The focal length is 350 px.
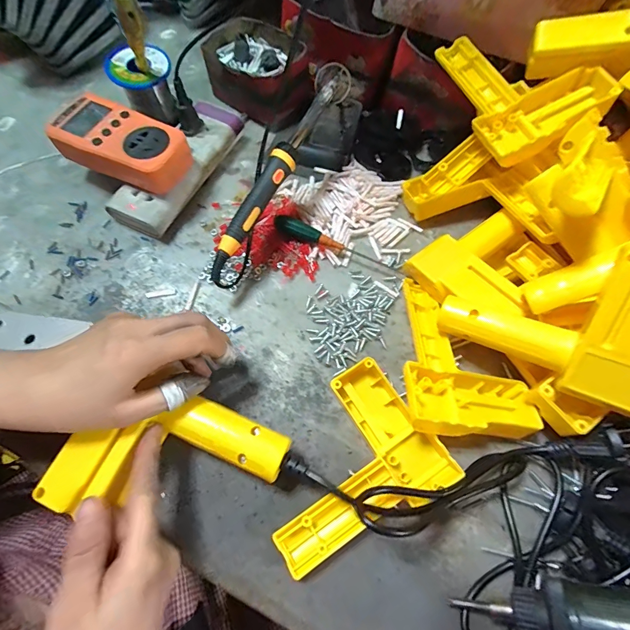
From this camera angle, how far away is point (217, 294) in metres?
0.344

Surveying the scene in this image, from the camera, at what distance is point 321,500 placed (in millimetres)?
265

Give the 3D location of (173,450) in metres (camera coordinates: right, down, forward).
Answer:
(-0.113, 0.109, 0.285)

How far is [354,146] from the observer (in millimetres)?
413

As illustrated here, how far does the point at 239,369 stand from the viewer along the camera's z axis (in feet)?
1.044

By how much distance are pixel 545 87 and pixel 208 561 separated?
48.7 cm

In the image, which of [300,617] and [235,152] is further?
[235,152]

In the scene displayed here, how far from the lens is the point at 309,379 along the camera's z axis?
319 mm

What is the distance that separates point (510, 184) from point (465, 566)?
0.343 metres

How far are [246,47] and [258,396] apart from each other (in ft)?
1.287

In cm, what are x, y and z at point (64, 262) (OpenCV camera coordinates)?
(-24.3, -5.1, 34.4)

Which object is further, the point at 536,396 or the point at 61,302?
the point at 61,302

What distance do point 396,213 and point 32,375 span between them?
353 mm

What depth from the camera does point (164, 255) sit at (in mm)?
355

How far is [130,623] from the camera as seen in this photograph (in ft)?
0.643

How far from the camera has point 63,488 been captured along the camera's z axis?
23.1 cm

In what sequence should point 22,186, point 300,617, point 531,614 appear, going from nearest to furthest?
point 531,614
point 300,617
point 22,186

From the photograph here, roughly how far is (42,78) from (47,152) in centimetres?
12.0

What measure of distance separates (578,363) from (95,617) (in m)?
0.329

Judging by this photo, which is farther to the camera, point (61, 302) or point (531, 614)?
point (61, 302)

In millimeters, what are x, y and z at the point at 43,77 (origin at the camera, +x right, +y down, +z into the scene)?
(-327, -286, 426)

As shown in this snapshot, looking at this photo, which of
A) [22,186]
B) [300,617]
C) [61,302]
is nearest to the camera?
[300,617]

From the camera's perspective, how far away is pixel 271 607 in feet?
0.834
